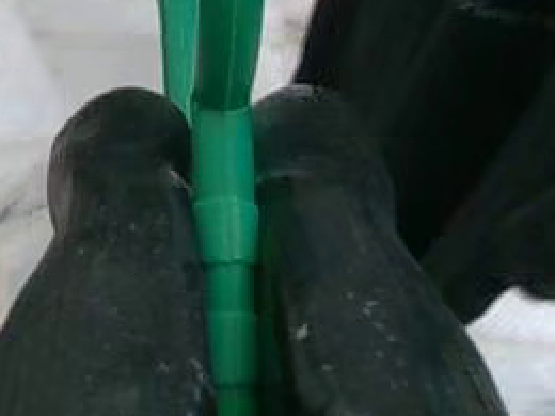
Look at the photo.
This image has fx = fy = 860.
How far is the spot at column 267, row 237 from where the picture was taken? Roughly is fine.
8 centimeters
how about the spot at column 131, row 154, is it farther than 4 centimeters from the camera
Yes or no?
Yes
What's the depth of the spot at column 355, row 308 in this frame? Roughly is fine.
7 centimeters
